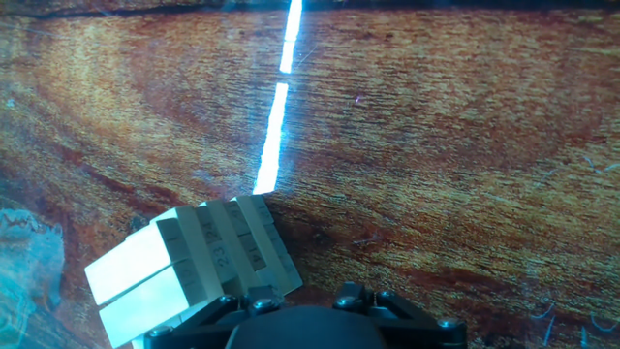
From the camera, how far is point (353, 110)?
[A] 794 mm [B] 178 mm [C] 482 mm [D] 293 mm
D

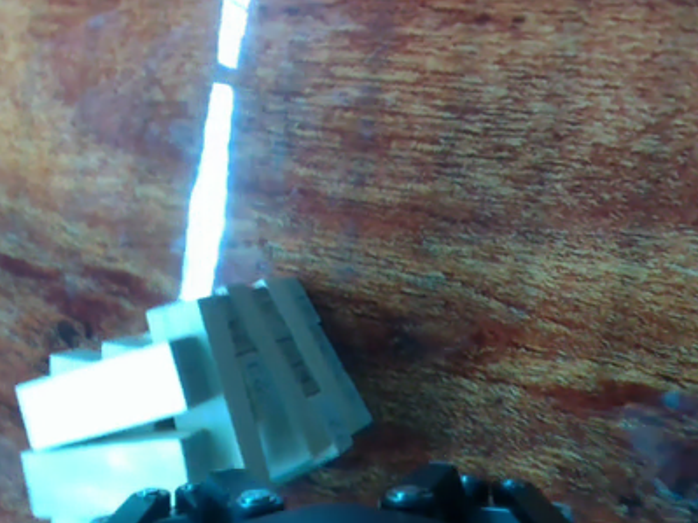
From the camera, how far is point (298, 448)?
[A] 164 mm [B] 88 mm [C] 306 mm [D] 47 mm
C

